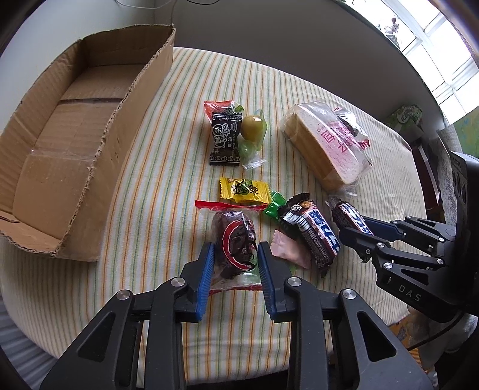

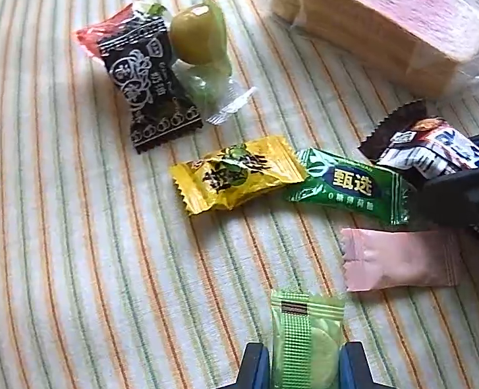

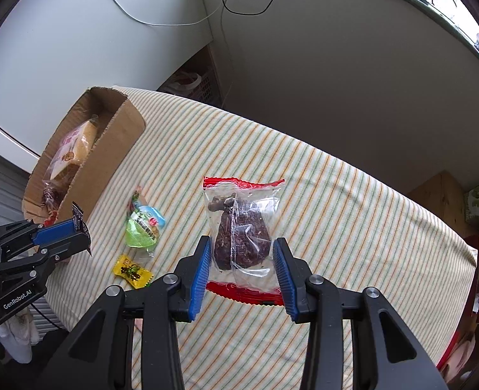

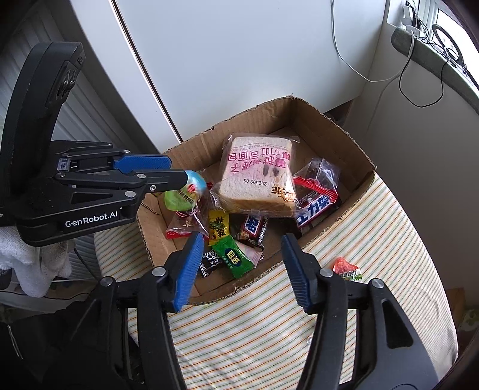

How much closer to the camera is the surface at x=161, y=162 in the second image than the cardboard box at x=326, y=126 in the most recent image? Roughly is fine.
6 cm.
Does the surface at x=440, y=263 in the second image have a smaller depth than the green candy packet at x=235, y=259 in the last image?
Yep.
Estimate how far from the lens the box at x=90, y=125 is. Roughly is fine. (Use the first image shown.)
14 cm.
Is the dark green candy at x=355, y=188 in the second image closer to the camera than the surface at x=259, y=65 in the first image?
Yep.
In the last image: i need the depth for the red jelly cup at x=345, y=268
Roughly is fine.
17 cm.
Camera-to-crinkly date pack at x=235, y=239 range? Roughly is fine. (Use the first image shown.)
11 cm.
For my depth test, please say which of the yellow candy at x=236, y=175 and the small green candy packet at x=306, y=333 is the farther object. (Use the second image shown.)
The yellow candy.
